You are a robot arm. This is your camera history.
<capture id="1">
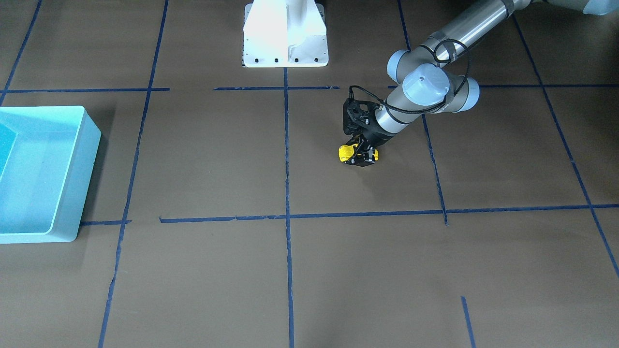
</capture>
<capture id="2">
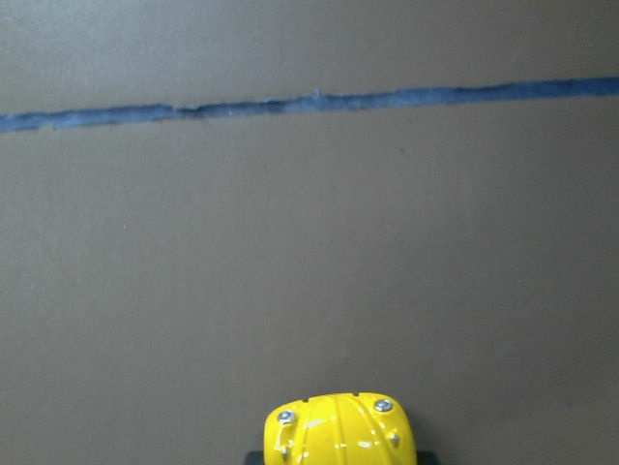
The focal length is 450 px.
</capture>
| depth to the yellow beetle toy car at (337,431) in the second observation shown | 13.4 centimetres. |
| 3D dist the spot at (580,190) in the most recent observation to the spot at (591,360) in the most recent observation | 7.1 centimetres. |
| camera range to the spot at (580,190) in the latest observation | 19.2 centimetres. |
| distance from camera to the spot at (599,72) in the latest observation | 21.2 centimetres. |
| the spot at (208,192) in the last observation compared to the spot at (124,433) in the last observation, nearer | The spot at (124,433) in the last observation. |
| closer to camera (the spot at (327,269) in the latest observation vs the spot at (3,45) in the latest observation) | The spot at (327,269) in the latest observation. |
